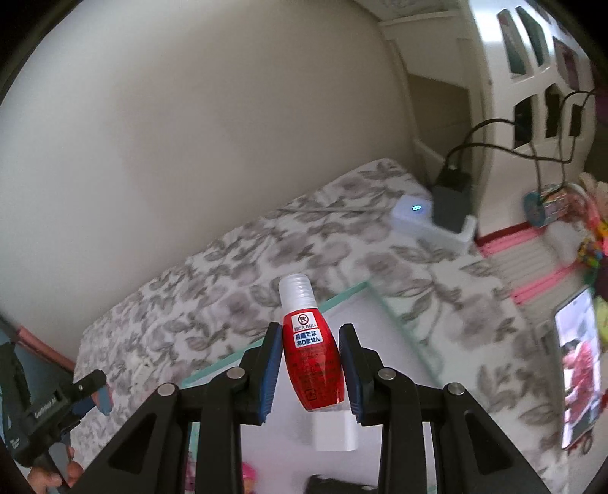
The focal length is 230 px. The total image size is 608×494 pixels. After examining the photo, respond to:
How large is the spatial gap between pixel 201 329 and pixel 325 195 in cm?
32.4

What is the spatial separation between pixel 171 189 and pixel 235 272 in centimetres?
23.9

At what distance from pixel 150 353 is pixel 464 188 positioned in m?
0.57

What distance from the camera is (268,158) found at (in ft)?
1.39

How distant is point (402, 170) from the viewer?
1.263 feet

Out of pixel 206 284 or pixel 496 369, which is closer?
pixel 496 369

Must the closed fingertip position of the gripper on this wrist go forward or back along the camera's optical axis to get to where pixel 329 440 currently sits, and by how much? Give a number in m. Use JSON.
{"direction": "forward", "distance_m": 0.043}

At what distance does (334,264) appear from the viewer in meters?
0.32

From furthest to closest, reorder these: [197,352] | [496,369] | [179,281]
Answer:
[179,281], [197,352], [496,369]

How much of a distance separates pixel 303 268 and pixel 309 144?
0.26 meters

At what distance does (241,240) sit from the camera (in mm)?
443

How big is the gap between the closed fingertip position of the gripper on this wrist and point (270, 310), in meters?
0.20

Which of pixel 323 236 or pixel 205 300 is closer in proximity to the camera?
pixel 323 236

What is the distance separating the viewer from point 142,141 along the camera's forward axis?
32.9 cm

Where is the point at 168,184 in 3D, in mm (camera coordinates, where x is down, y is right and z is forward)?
(-176, -294, 408)

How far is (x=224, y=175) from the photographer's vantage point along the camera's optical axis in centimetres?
42.7

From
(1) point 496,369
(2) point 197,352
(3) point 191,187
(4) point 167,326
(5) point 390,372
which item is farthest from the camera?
(3) point 191,187

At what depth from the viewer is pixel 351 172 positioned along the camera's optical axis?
43.4 centimetres

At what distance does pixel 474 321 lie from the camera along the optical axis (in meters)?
0.20

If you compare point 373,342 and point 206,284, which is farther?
point 206,284

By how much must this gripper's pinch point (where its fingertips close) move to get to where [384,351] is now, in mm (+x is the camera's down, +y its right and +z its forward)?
(53, 80, 100)

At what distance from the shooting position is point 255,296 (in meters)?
0.34

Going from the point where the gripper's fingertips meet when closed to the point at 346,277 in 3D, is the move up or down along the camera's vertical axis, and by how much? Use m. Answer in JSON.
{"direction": "up", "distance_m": 0.024}

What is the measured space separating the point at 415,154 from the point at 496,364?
0.47 meters

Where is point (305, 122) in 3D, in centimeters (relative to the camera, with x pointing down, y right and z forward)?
(-27.9, -0.6, 38.6)

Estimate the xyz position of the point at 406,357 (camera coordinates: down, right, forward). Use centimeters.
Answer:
(9.3, 10.2, 21.5)

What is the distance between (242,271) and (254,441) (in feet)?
0.89
